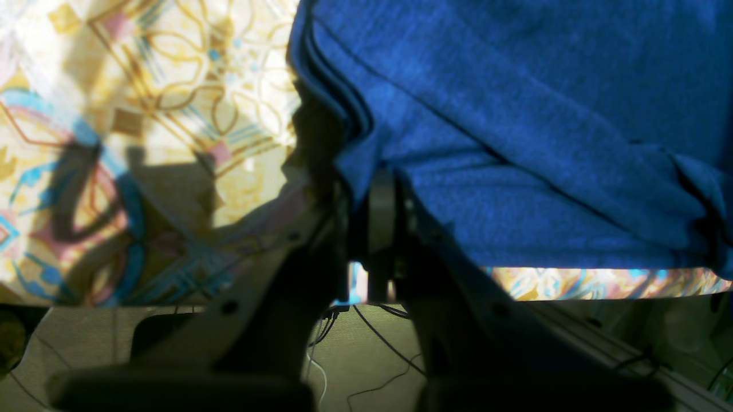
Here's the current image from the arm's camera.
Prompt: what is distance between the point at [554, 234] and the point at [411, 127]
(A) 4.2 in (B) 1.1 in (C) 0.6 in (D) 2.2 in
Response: (A)

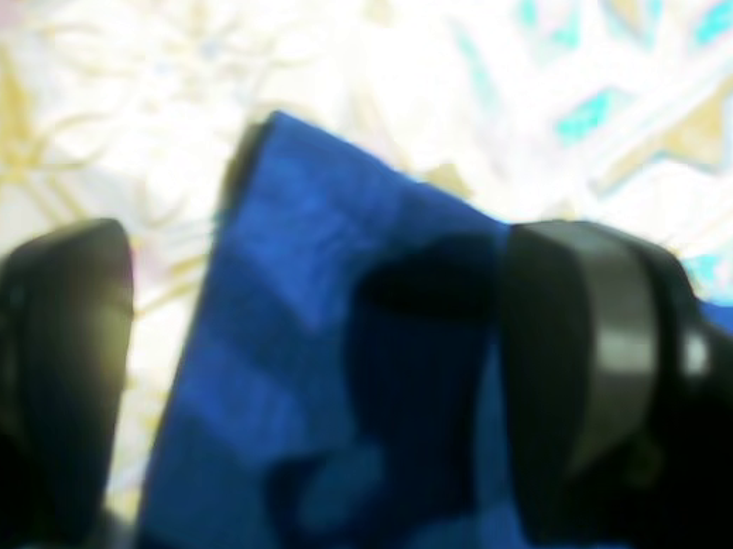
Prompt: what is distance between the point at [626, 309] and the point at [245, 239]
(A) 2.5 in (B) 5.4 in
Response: (A)

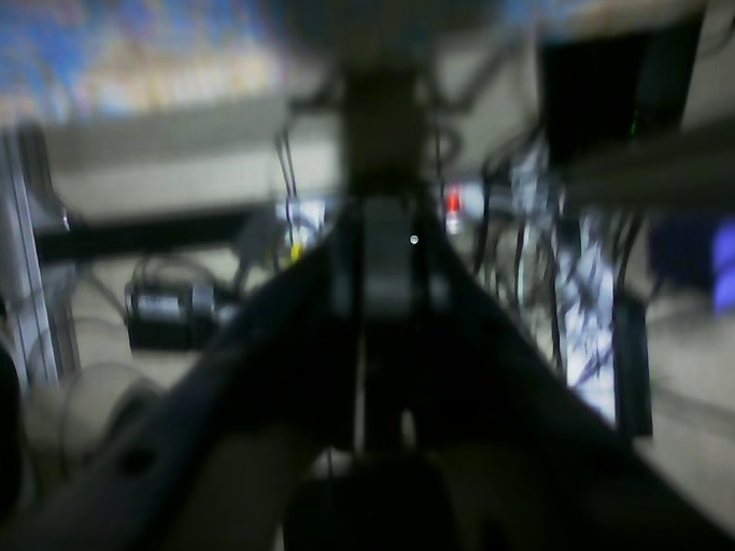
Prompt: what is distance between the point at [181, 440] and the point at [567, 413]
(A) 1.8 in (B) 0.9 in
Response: (A)

